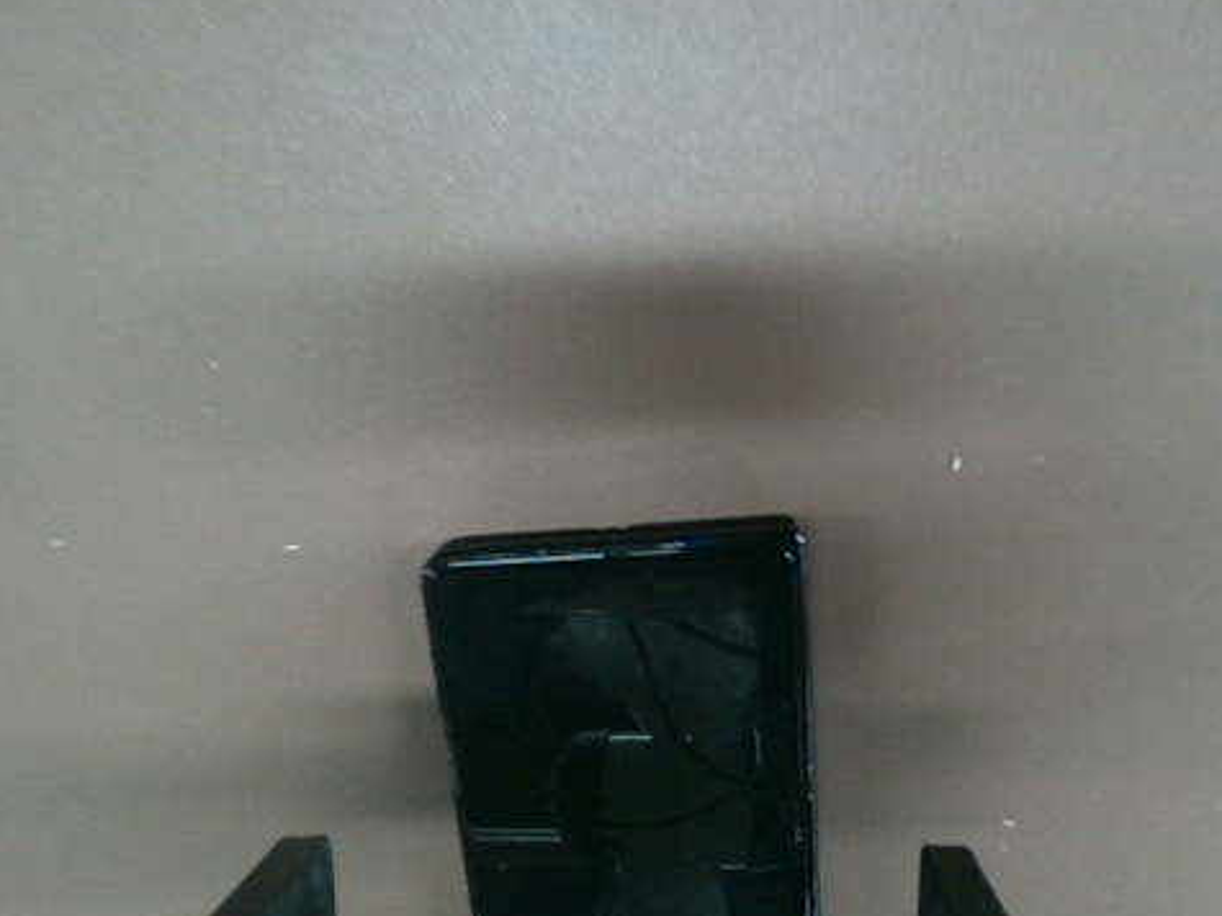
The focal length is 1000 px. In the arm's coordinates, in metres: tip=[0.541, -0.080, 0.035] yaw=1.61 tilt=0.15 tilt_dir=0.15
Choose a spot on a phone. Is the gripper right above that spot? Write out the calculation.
Phone: pixel (623, 667)
Going straight down, the gripper lands at: (640, 783)
Offset right in the image ~ -0.002 m
Offset up in the image ~ 0.024 m
Image right, in the arm's axes = (cos(yaw), sin(yaw)) = (cos(1.61), sin(1.61)) = (-0.039, 0.999)
Image up, in the arm's axes = (-sin(yaw), cos(yaw)) = (-0.999, -0.039)
Move = offset right * image right + offset up * image up = -0.002 * (-0.039, 0.999) + 0.024 * (-0.999, -0.039) = (-0.024, -0.003) m
New position = tip + move = (0.541, -0.080) + (-0.024, -0.003) = (0.517, -0.083) m
Length of the move = sqrt((-0.024)**2 + (-0.003)**2) = 0.024 m
Lined up (within 0.02 m)? 0.024 >= 0.02, so no
